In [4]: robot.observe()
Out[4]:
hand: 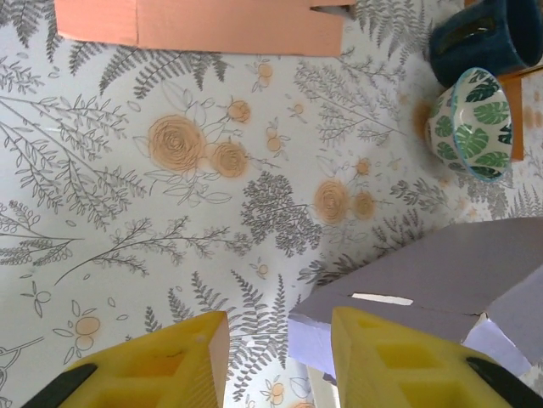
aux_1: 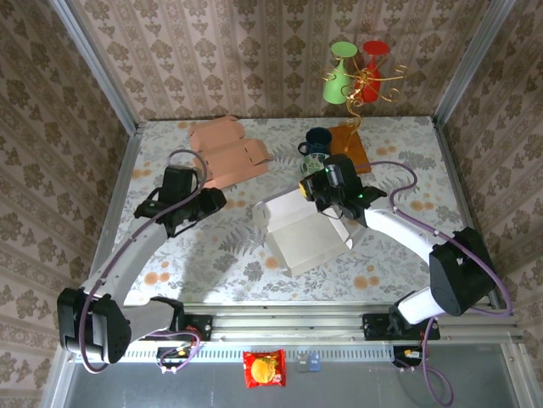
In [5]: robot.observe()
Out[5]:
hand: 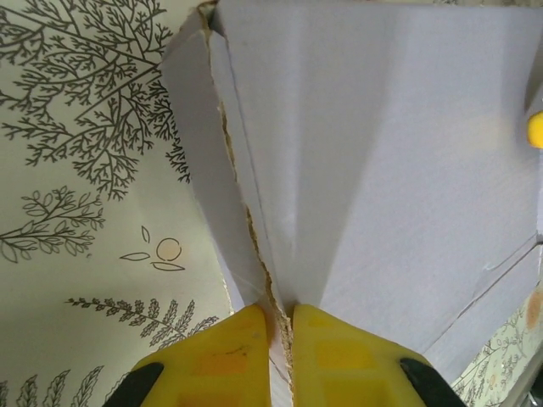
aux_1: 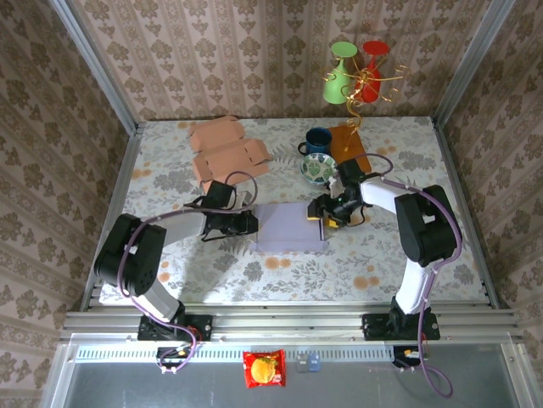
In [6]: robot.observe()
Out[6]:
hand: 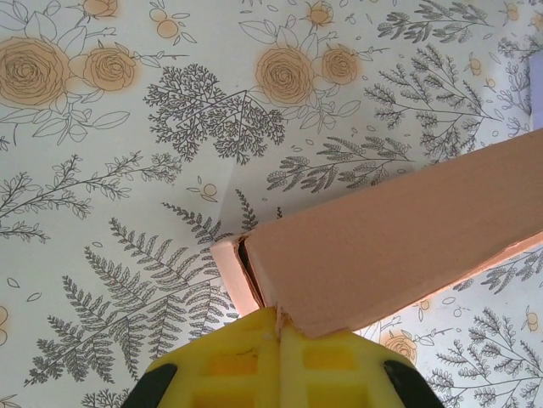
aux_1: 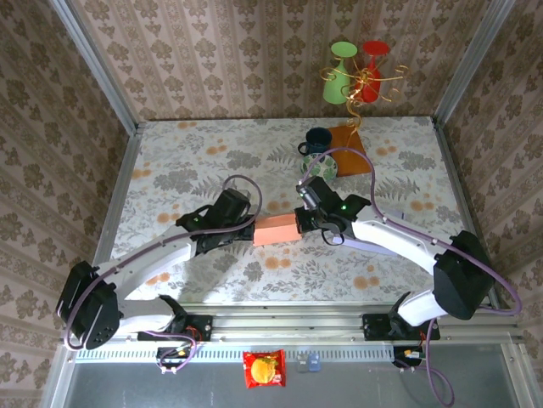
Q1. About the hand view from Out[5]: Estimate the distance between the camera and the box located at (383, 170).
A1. 4.6 inches.

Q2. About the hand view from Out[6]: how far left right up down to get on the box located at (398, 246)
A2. 1.3 inches to the right; 0.8 inches up.

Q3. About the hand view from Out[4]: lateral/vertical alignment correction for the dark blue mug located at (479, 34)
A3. 8.3 inches to the right; 3.2 inches up.

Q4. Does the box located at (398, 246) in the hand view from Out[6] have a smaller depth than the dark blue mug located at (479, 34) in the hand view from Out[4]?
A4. Yes.

